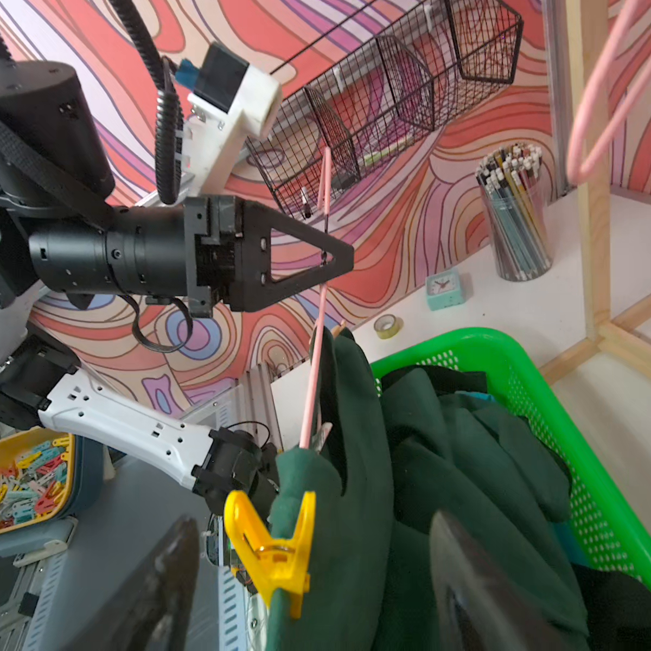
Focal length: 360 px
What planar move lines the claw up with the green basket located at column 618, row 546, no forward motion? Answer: 0.223 m to the right, 0.175 m down
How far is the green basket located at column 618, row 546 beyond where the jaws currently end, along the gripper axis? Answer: approximately 0.117 m
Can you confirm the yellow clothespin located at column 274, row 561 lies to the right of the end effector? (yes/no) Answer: no
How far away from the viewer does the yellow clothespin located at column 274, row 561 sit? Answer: approximately 0.116 m
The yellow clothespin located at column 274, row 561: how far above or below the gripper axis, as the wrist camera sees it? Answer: 0.027 m down
